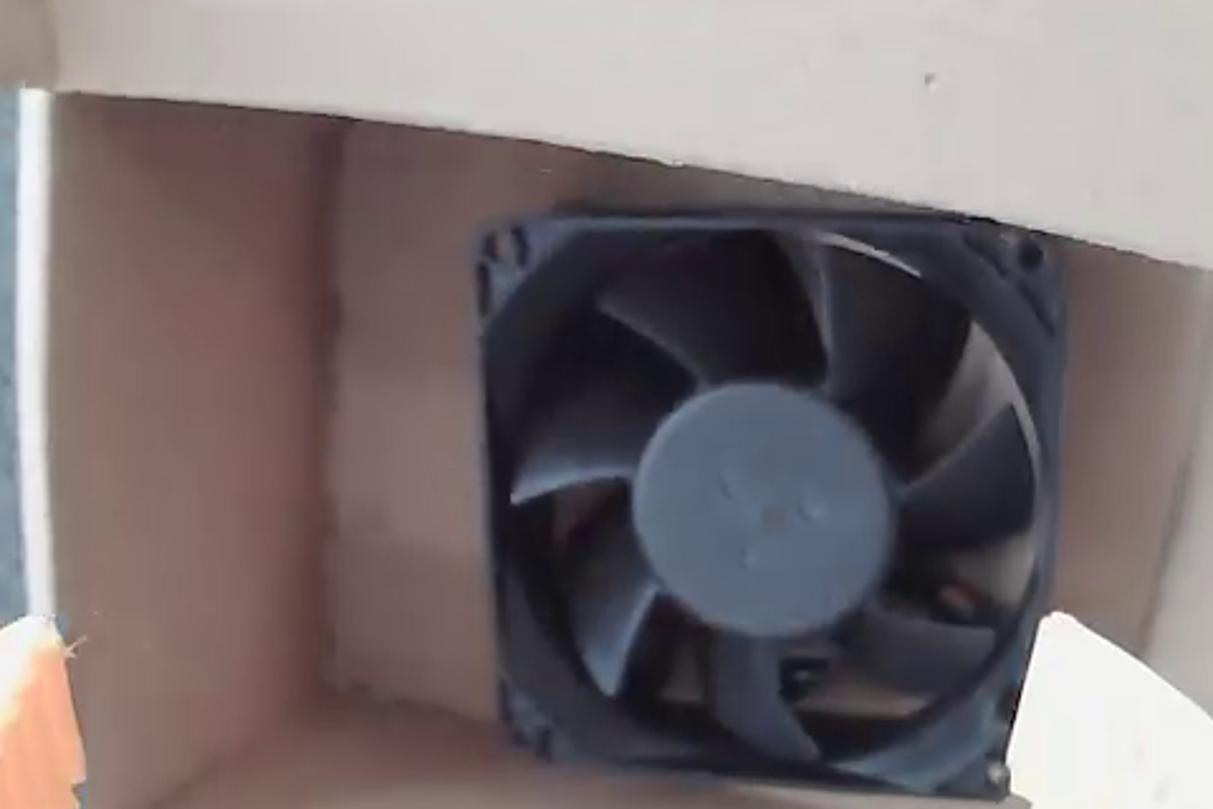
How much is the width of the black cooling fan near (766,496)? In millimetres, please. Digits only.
94
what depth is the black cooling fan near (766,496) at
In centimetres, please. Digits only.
21.7
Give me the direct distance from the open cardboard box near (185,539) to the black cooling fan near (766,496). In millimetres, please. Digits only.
96
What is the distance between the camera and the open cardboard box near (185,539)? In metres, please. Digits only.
0.230
